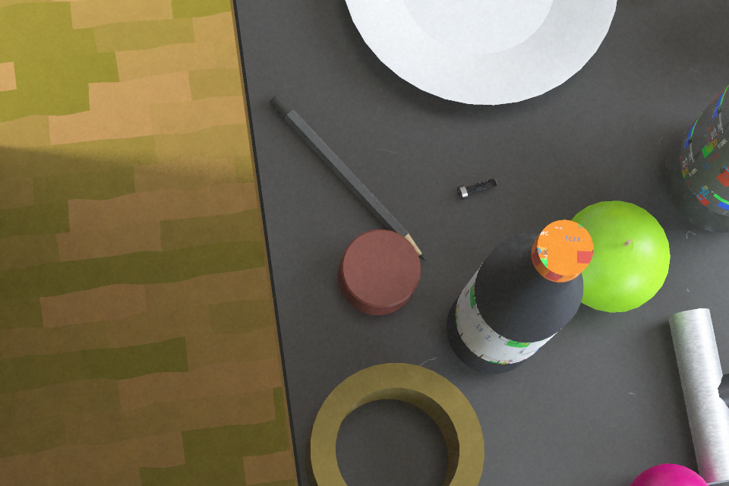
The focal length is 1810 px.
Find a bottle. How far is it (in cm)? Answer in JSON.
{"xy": [520, 298], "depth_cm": 100.8}
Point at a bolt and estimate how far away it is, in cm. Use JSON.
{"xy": [475, 187], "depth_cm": 118.9}
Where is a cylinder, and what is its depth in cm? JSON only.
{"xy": [379, 272], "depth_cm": 114.8}
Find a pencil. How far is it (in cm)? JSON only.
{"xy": [340, 169], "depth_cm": 118.1}
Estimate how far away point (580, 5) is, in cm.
122.1
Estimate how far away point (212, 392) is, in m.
1.935
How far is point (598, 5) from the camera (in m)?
1.217
